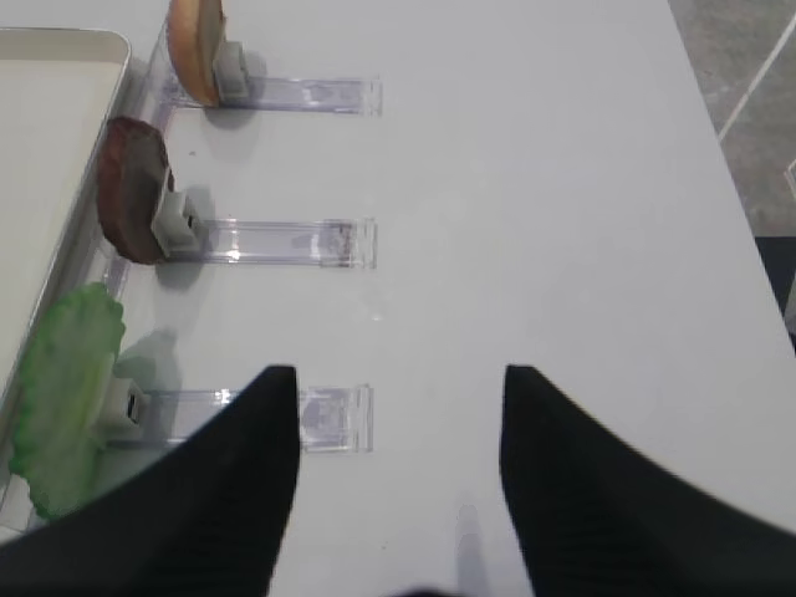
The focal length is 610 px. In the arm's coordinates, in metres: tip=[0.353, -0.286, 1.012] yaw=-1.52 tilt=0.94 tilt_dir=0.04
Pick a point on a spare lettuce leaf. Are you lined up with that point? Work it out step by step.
Spare lettuce leaf: at (65, 391)
Where the gripper would land if it went straight down: (390, 562)
Offset right in the image ~ -0.152 m
Offset up in the image ~ 0.064 m
Image right, in the arm's axes = (cos(yaw), sin(yaw)) = (cos(-1.52), sin(-1.52)) = (0.051, -0.999)
Image up, in the arm's axes = (-sin(yaw), cos(yaw)) = (0.999, 0.051)
Move = offset right * image right + offset up * image up = -0.152 * (0.051, -0.999) + 0.064 * (0.999, 0.051) = (0.056, 0.155) m
Goal = tip + move = (0.353, -0.286) + (0.056, 0.155) = (0.409, -0.131) m
Distance to move = sqrt(0.056**2 + 0.155**2) = 0.165 m
Lined up (within 0.02 m)? 0.165 >= 0.02, so no
